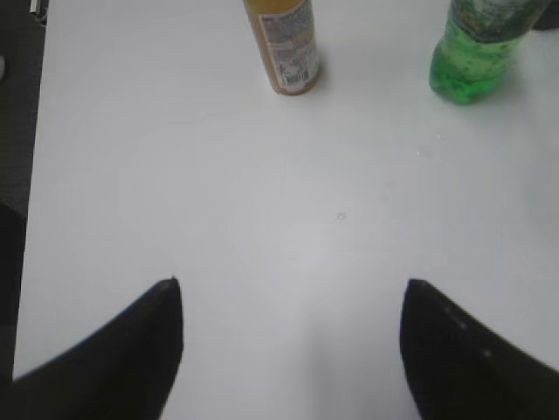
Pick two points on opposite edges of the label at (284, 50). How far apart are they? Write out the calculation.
True size: about 3.8 cm
Edge pixels: (269, 55), (314, 41)
Apparent size = sqrt((314 - 269)^2 + (55 - 41)^2) = 47 px
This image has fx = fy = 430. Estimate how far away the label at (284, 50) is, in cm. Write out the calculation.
Distance = focal length * true size / apparent size = 430 * 3.8 / 47 = 34.8 cm
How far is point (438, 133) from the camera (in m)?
0.39
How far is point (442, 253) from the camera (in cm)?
35.5
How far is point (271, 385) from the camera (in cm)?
34.7
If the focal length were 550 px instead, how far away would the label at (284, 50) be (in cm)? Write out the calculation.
Distance = focal length * true size / apparent size = 550 * 3.8 / 47 = 44.5 cm
